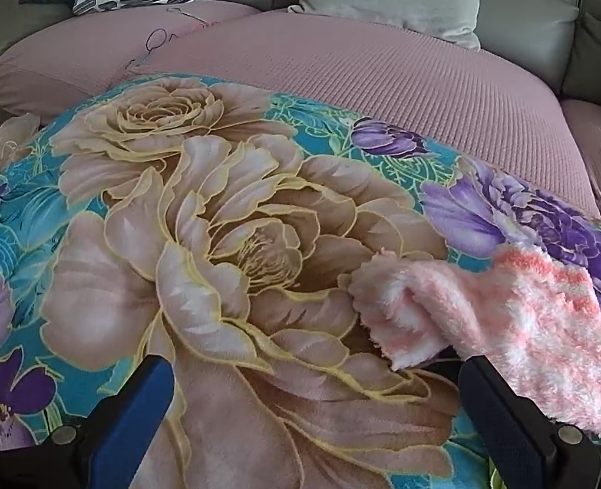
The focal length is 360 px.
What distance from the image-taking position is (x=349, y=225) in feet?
0.791

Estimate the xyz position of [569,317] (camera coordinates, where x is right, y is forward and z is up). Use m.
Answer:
(0.134, 0.142, -0.035)

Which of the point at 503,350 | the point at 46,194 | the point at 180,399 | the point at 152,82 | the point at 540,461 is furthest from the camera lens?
the point at 152,82

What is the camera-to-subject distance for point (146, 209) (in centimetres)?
23.5

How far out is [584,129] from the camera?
51.0 centimetres

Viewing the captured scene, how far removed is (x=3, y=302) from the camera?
0.597 feet

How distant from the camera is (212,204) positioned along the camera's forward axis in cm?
24.3

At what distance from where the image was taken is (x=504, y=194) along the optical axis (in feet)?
0.902

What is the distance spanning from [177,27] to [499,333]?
803mm

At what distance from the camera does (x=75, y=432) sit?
0.217 feet

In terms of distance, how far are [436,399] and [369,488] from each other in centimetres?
5.6

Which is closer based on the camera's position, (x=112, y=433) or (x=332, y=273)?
(x=112, y=433)

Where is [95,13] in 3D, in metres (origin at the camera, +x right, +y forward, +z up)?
(-0.619, 0.795, 0.698)

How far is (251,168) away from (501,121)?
323 millimetres

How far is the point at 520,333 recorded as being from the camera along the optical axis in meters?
0.138

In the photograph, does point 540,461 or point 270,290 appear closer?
point 540,461

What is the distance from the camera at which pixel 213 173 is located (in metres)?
0.265

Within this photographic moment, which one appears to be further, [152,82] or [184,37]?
[184,37]

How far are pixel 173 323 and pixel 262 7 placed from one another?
1007 mm

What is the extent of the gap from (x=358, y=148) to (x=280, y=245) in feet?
0.424

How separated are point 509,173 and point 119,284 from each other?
0.347 metres

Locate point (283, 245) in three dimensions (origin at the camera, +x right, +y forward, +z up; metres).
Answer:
(-0.011, 0.224, 0.000)

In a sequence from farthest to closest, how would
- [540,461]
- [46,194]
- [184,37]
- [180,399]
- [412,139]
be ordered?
[184,37], [412,139], [46,194], [180,399], [540,461]
